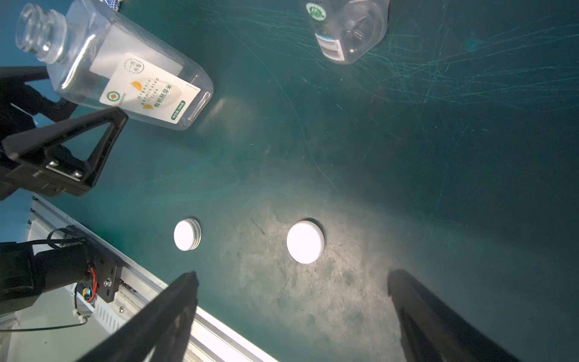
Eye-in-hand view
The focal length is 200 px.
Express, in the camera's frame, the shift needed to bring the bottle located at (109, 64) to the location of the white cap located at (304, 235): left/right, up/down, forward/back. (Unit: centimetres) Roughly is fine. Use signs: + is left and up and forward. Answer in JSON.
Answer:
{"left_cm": -19, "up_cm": -16, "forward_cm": 2}
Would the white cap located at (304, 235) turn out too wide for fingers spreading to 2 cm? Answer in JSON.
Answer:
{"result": true}
